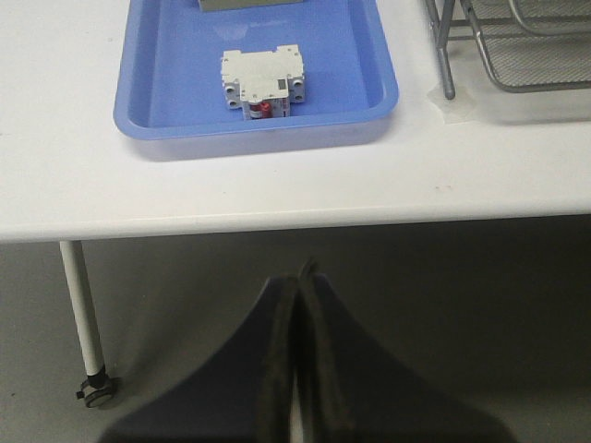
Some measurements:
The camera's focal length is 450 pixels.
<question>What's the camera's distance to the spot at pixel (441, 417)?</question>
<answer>5.9 centimeters</answer>
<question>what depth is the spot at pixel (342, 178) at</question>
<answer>40.6 centimeters</answer>
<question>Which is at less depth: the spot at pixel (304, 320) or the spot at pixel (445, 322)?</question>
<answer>the spot at pixel (304, 320)</answer>
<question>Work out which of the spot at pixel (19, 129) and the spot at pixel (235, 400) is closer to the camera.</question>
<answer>the spot at pixel (235, 400)</answer>
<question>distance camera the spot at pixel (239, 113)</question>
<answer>44.3 centimeters</answer>
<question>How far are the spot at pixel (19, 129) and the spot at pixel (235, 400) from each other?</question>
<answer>47.3 centimeters</answer>
